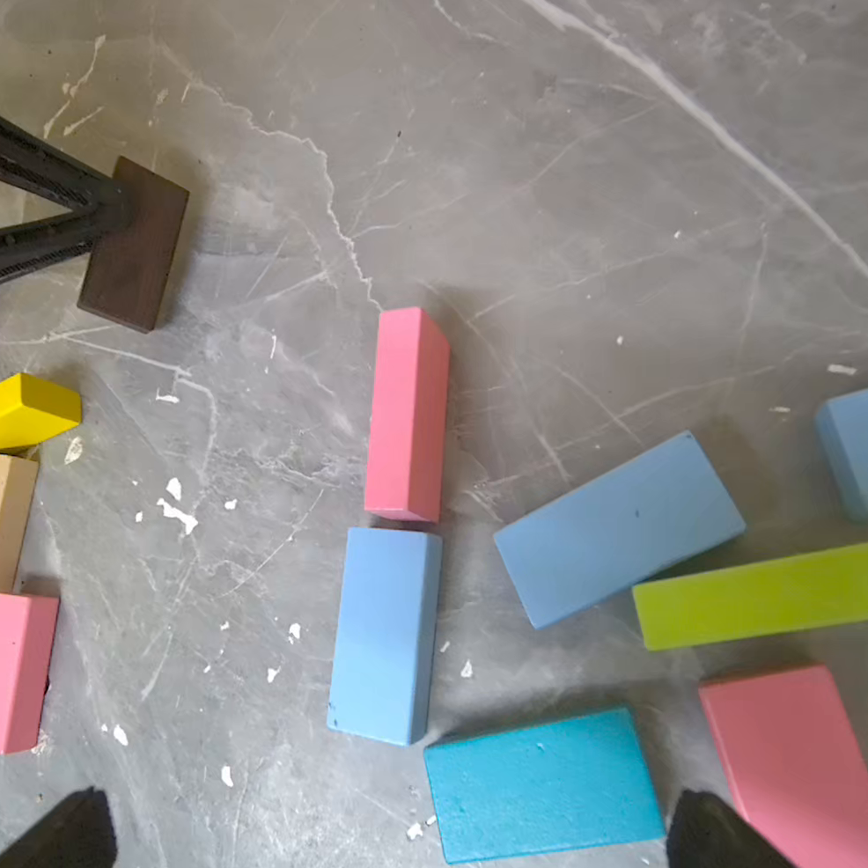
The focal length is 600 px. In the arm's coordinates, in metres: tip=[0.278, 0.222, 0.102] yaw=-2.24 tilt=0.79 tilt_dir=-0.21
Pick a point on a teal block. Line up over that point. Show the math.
Teal block: at (544, 786)
Spot straight below the gripper: (496, 745)
Gap right in the image ~ 0.012 m
Gap up in the image ~ -0.008 m
Image right, in the arm's axes = (cos(yaw), sin(yaw)) = (cos(-2.24), sin(-2.24)) = (-0.620, -0.784)
Image up, in the arm's axes = (-sin(yaw), cos(yaw)) = (0.784, -0.620)
Move = gap right * image right + gap up * image up = 0.012 * (-0.620, -0.784) + (-0.008) * (0.784, -0.620) = (-0.014, -0.004) m
Goal = tip + move = (0.278, 0.222) + (-0.014, -0.004) = (0.264, 0.218) m
Distance to move = sqrt((-0.014)**2 + (-0.004)**2) = 0.015 m
Lined up before moving (within 0.02 m)? 0.015 < 0.02, so yes
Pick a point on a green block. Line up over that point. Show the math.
Green block: at (790, 592)
Spot straight below the gripper: (496, 745)
Gap right in the image ~ 0.070 m
Gap up in the image ~ 0.037 m
Image right, in the arm's axes = (cos(yaw), sin(yaw)) = (cos(-2.24), sin(-2.24)) = (-0.620, -0.784)
Image up, in the arm's axes = (-sin(yaw), cos(yaw)) = (0.784, -0.620)
Move = gap right * image right + gap up * image up = 0.070 * (-0.620, -0.784) + 0.037 * (0.784, -0.620) = (-0.014, -0.078) m
Goal = tip + move = (0.278, 0.222) + (-0.014, -0.078) = (0.264, 0.144) m
Distance to move = sqrt((-0.014)**2 + (-0.078)**2) = 0.079 m
Lined up before moving (within 0.02 m)? 0.079 >= 0.02, so no
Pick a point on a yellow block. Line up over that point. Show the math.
Yellow block: at (4, 413)
Spot straight below the gripper: (496, 745)
Gap right in the image ~ -0.209 m
Gap up in the image ~ 0.114 m
Image right, in the arm's axes = (cos(yaw), sin(yaw)) = (cos(-2.24), sin(-2.24)) = (-0.620, -0.784)
Image up, in the arm's axes = (-sin(yaw), cos(yaw)) = (0.784, -0.620)
Move = gap right * image right + gap up * image up = -0.209 * (-0.620, -0.784) + 0.114 * (0.784, -0.620) = (0.219, 0.093) m
Goal = tip + move = (0.278, 0.222) + (0.219, 0.093) = (0.497, 0.315) m
Distance to move = sqrt(0.219**2 + 0.093**2) = 0.238 m
Lined up before moving (within 0.02 m)? 0.238 >= 0.02, so no
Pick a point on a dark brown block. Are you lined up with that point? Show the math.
Dark brown block: at (136, 246)
Spot straight below the gripper: (496, 745)
Gap right in the image ~ -0.148 m
Gap up in the image ~ 0.180 m
Image right, in the arm's axes = (cos(yaw), sin(yaw)) = (cos(-2.24), sin(-2.24)) = (-0.620, -0.784)
Image up, in the arm's axes = (-sin(yaw), cos(yaw)) = (0.784, -0.620)
Move = gap right * image right + gap up * image up = -0.148 * (-0.620, -0.784) + 0.180 * (0.784, -0.620) = (0.233, 0.004) m
Goal = tip + move = (0.278, 0.222) + (0.233, 0.004) = (0.511, 0.226) m
Distance to move = sqrt(0.233**2 + 0.004**2) = 0.233 m
Lined up (within 0.02 m)? 0.233 >= 0.02, so no
